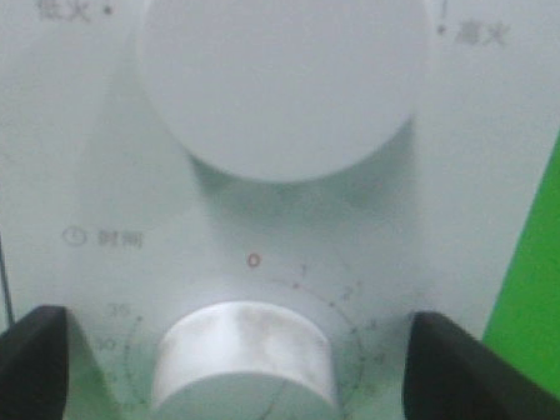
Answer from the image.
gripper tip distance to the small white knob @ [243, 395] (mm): 11
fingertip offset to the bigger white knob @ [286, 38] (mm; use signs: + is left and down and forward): [-5, -62, -22]
